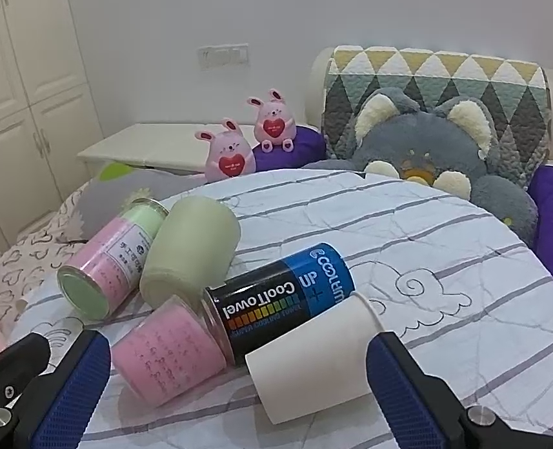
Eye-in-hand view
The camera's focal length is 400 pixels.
Depth-wise, pixel [463, 368] or pixel [160, 89]: which comes first? Tell me briefly.
=> Pixel [463, 368] sits closer.
closer to camera: pixel [477, 235] or pixel [450, 330]? Tell me briefly.
=> Pixel [450, 330] is closer to the camera.
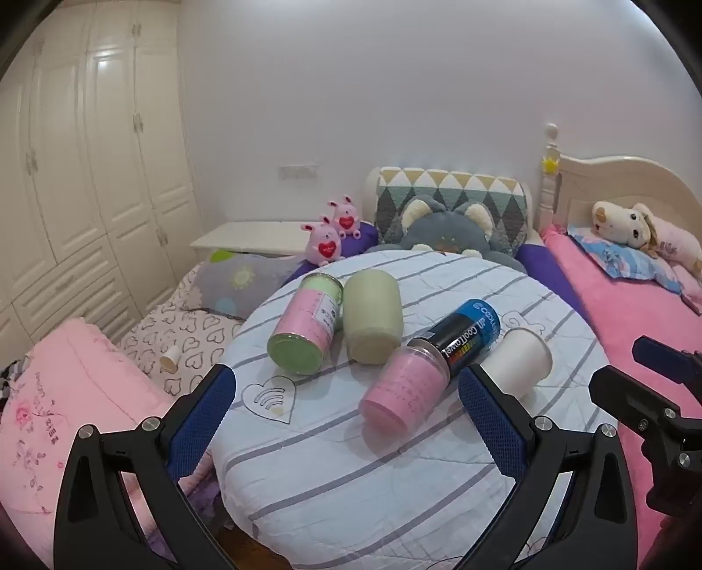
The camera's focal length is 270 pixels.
Depth-wise, pixel [461, 392] or pixel [299, 125]: which comes first? Tell me briefly.
=> Pixel [461, 392] sits closer.
closer to camera: pixel [439, 324] or pixel [219, 381]? Tell me briefly.
=> Pixel [219, 381] is closer to the camera.
